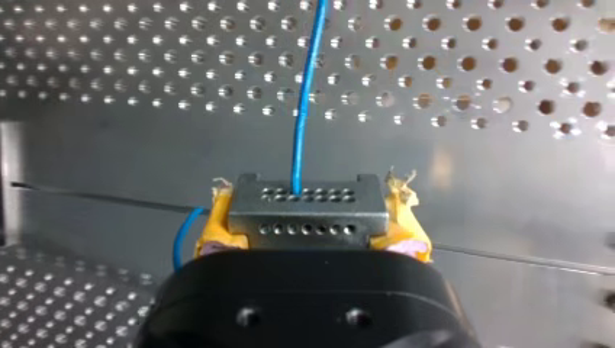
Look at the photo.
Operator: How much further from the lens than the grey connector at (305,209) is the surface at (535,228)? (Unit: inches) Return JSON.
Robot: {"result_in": 4.8}
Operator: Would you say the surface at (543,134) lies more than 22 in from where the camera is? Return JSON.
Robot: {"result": false}
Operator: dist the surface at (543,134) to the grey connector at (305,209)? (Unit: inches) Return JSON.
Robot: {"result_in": 6.8}
